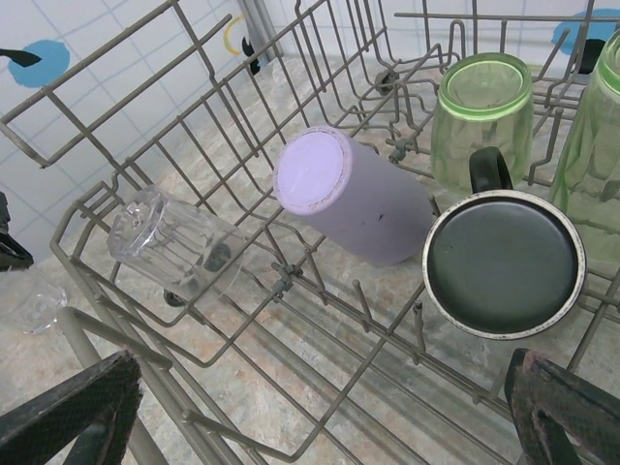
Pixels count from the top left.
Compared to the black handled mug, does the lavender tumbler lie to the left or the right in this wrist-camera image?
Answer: left
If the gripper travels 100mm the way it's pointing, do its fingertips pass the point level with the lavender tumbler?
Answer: no
